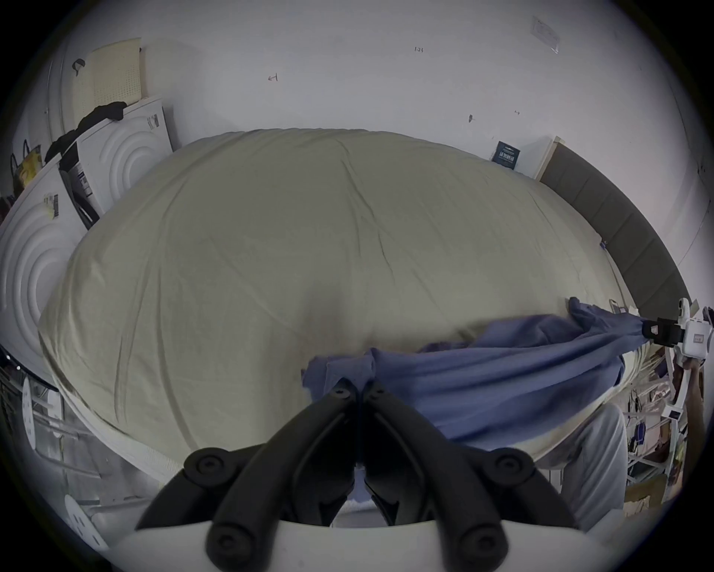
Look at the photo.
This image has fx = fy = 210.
Which one is less deep in the scene, the surface at (x=176, y=322) or the surface at (x=335, y=165)?
The surface at (x=176, y=322)
Who is nearer to the camera, the surface at (x=408, y=162) or the surface at (x=420, y=104)?
The surface at (x=408, y=162)
Give me the depth of the surface at (x=238, y=168).
About 0.446 m
Find the distance between the surface at (x=198, y=375) and the surface at (x=269, y=263).
About 0.170 m
distance from camera to the surface at (x=198, y=375)?
About 0.175 m
Is the surface at (x=269, y=263) in excess of 0.1 m from the lens? (Y/N)
Y
Quick check: how far is the surface at (x=335, y=165) from the surface at (x=408, y=162)?
About 0.228 m
How far does the surface at (x=176, y=322) sit from the surface at (x=238, y=168)?
About 0.441 m
